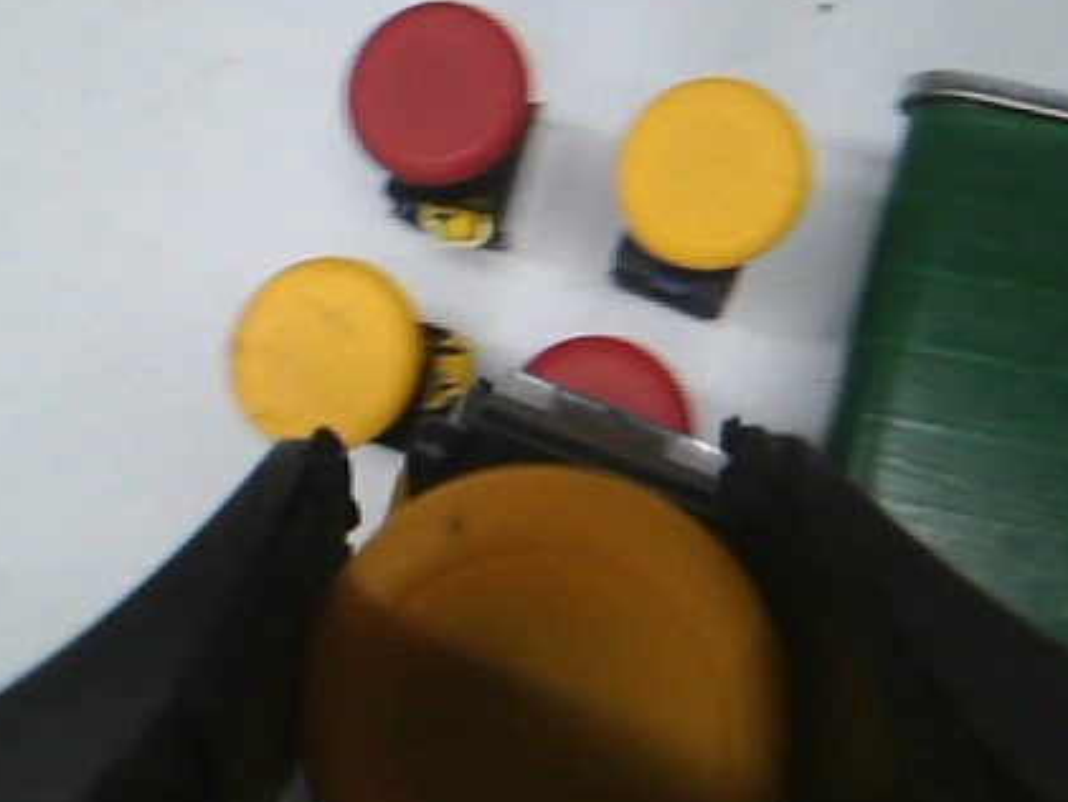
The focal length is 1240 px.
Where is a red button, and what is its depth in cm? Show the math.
Pixel: (440, 77)
Edges: (438, 3), (438, 184)
Size in the image = 184 - 3 = 181 px
Actual size ≈ 3.7 cm
Depth = focal length · actual size / size in the image = 1240 · 3.7 / 181 = 25.3 cm
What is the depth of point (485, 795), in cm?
9.1
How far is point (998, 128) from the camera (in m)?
0.244
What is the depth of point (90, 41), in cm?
34.1
